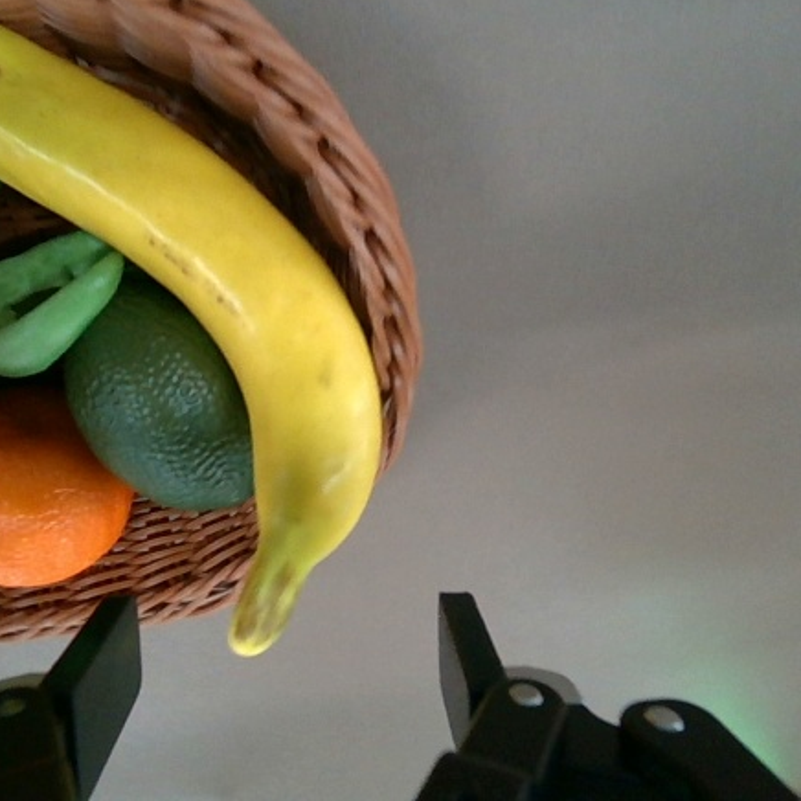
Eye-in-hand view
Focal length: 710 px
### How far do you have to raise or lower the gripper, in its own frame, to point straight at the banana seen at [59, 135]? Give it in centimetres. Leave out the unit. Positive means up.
11.6

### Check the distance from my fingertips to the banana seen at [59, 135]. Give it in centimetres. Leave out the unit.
13.5

